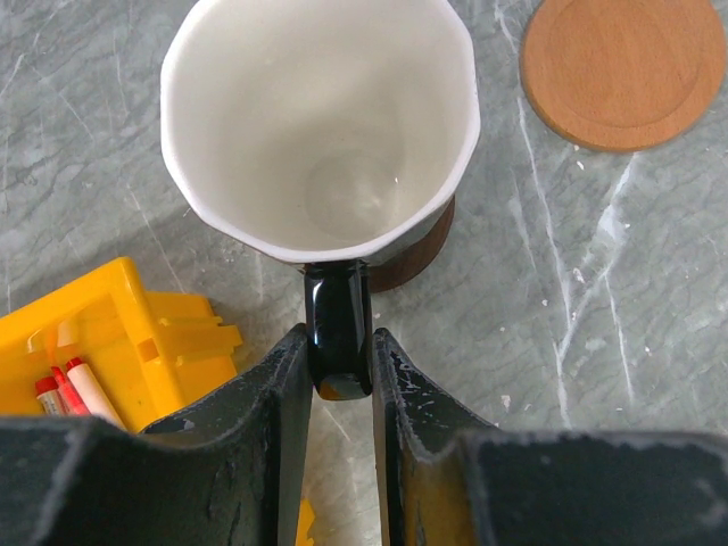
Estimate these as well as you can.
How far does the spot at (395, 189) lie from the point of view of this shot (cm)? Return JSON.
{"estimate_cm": 19.1}
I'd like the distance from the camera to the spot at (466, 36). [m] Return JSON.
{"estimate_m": 0.120}
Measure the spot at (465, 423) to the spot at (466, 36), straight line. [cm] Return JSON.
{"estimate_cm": 9.3}
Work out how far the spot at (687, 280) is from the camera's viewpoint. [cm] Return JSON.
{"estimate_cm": 22.2}
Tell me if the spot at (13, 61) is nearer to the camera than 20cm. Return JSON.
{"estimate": false}
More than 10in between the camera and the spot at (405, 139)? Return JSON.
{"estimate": false}
